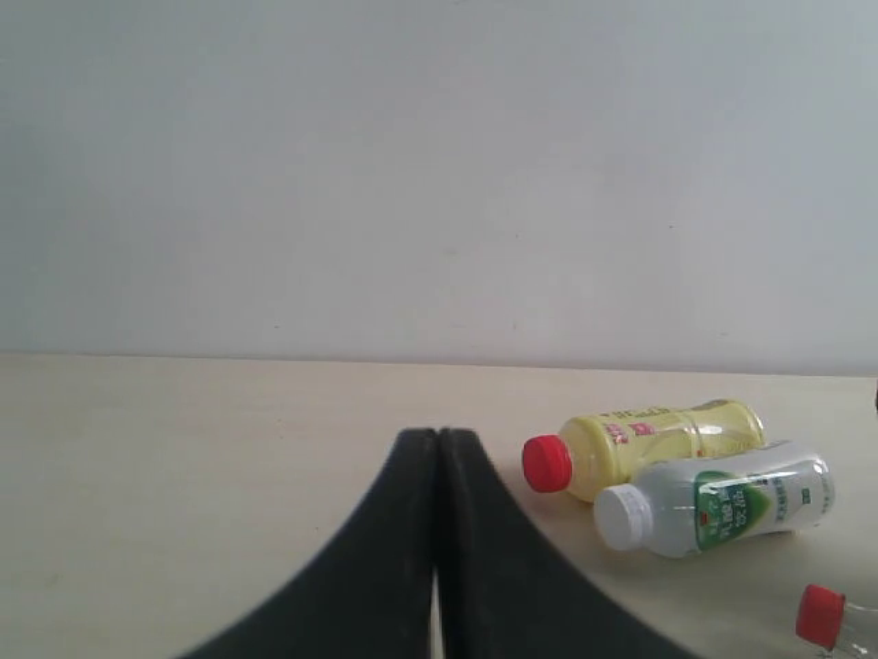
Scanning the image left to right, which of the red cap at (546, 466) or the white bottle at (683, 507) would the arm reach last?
the white bottle
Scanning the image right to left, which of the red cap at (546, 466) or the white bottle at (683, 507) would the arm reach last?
the red cap
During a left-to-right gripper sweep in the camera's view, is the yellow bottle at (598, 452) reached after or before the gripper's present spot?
after
